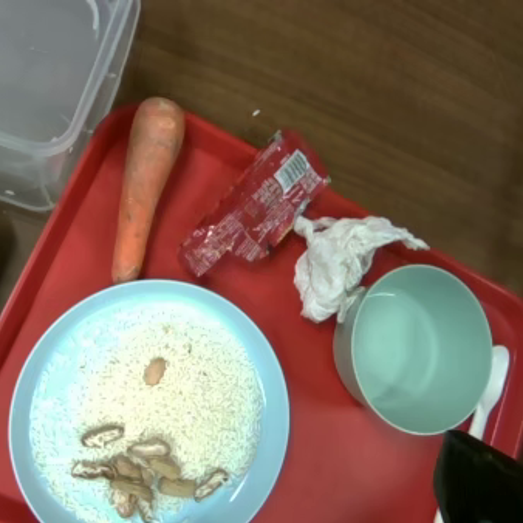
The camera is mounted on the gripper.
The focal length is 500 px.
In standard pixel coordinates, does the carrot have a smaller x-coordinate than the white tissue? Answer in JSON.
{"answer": "yes"}

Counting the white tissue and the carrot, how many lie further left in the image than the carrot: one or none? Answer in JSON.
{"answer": "none"}

